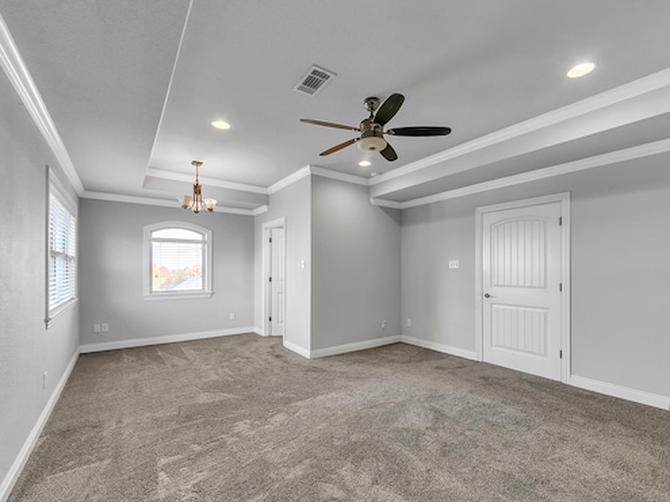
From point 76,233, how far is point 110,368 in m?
2.05

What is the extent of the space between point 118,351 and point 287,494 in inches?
179

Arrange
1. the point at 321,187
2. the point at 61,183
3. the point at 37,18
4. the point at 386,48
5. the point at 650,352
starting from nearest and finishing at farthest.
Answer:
the point at 37,18
the point at 386,48
the point at 650,352
the point at 61,183
the point at 321,187

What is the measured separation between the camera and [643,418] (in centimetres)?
280

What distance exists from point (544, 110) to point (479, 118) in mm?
539

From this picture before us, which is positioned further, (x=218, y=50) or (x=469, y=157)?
(x=469, y=157)

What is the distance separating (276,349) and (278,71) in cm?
399

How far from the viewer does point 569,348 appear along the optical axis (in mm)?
3659

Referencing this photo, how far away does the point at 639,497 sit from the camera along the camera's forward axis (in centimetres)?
184

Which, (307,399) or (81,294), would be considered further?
(81,294)

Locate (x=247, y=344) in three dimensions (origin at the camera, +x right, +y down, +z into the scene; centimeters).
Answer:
(-147, 158, 566)

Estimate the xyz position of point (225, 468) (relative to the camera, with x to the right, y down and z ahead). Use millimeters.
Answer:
(-713, 1424, 2171)

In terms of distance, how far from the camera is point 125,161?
152 inches

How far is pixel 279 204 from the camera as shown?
18.5ft

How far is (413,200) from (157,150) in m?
3.73

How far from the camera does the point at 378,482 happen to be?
2005 millimetres

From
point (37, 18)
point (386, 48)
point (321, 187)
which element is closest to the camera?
point (37, 18)

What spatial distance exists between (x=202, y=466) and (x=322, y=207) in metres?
3.45

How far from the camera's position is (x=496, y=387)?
3.59 meters

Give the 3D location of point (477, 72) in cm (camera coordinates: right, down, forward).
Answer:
(103, -129, 249)

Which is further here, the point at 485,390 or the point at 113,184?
the point at 113,184

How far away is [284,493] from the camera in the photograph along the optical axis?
6.31 feet

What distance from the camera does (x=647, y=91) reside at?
100 inches
